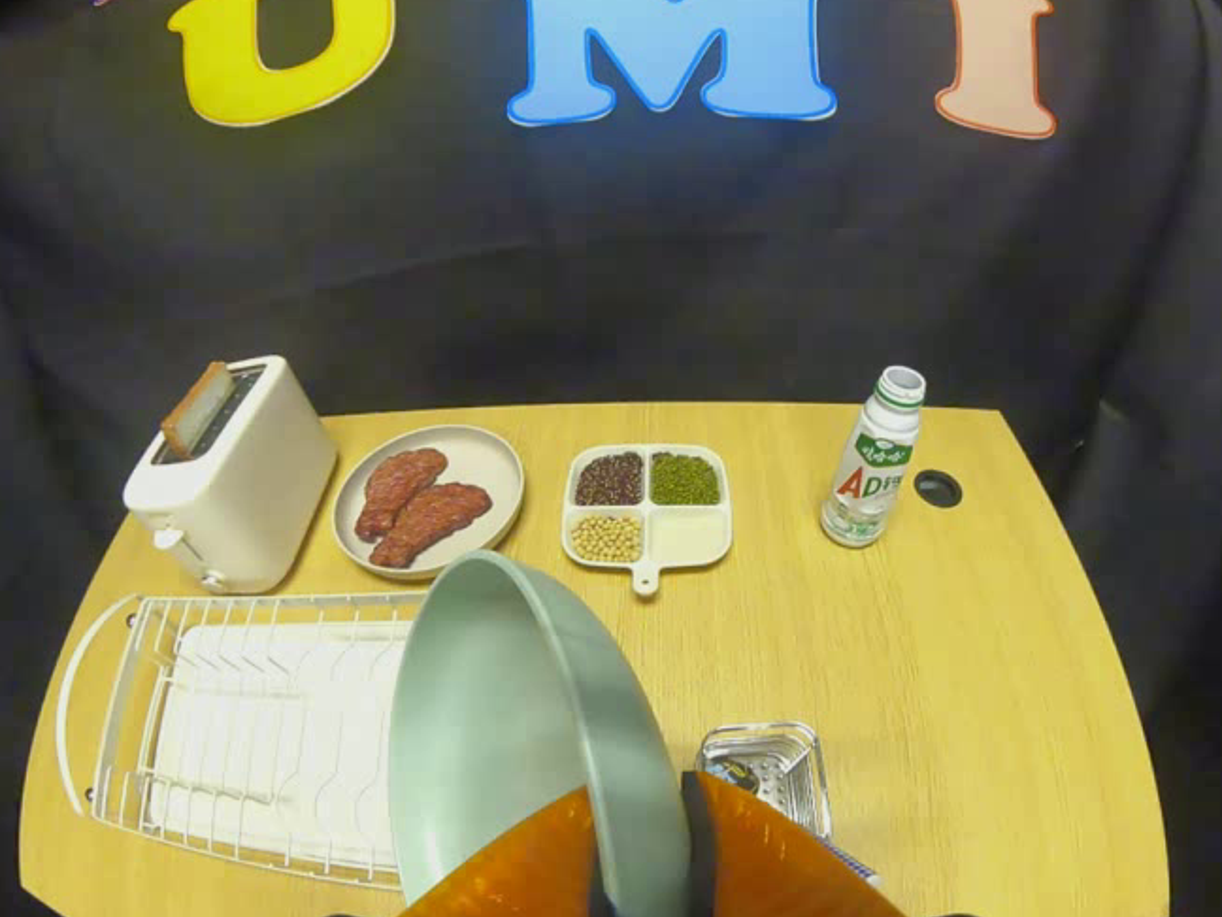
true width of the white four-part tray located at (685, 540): 157 mm
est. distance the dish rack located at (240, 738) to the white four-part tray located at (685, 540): 449 mm
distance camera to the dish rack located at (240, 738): 404 mm
